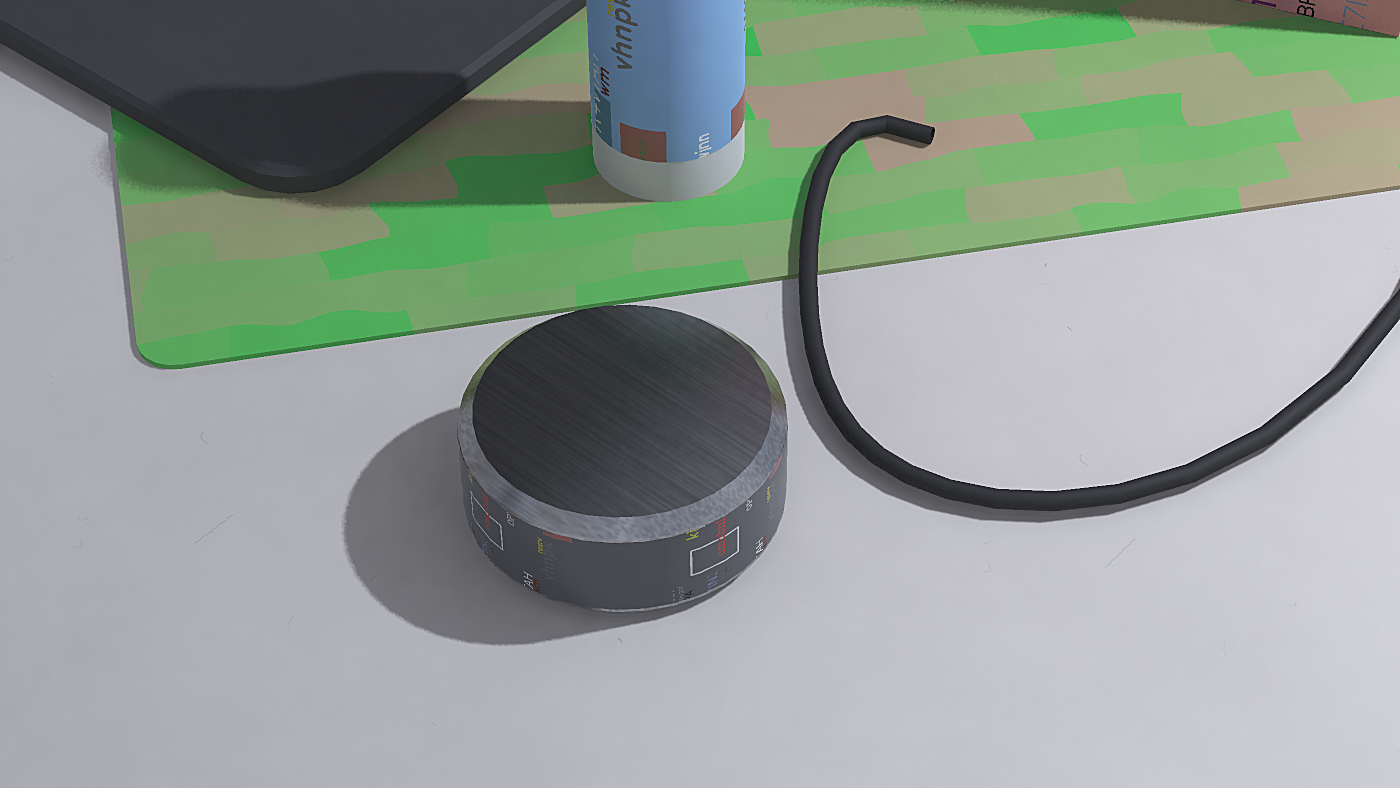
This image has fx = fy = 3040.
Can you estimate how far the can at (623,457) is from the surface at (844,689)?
8.0 cm
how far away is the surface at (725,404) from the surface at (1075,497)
9.6 cm
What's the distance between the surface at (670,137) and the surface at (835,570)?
15.1 cm
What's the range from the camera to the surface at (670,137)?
86.9 cm
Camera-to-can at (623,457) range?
76.7 cm
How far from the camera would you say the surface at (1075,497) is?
79.5 cm
